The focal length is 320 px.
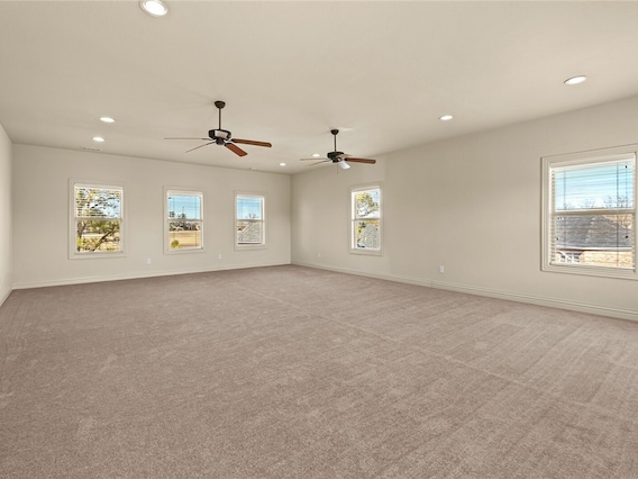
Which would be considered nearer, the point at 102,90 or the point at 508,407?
the point at 508,407

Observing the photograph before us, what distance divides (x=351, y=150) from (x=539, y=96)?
133 inches

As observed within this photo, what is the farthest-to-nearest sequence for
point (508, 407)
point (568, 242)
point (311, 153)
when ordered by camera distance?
1. point (311, 153)
2. point (568, 242)
3. point (508, 407)

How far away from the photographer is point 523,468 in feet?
5.16

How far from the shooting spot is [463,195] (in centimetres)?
568

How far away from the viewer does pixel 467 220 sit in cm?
564

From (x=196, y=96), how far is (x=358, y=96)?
1948 mm

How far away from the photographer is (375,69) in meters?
3.20

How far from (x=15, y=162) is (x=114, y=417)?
20.8 ft

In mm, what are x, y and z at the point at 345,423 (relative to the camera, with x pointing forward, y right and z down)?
(1876, 150, 1076)

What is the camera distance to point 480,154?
5438mm

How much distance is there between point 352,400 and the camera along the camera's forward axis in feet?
6.97

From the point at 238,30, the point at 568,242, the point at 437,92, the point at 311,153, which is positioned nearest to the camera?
the point at 238,30

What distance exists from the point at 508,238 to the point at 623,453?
387cm

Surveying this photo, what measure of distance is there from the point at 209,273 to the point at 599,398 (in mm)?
7062

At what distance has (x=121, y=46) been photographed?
267cm

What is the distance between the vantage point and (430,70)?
3.26 metres

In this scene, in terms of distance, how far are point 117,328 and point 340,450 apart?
3.03 meters

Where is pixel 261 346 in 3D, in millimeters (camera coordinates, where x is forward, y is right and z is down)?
(3045, -565, 1034)

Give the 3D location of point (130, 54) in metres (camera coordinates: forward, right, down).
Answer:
(2.80, -1.71, -1.68)

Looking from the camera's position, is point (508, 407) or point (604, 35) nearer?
point (508, 407)

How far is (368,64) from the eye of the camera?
122 inches

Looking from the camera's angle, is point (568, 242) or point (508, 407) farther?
point (568, 242)
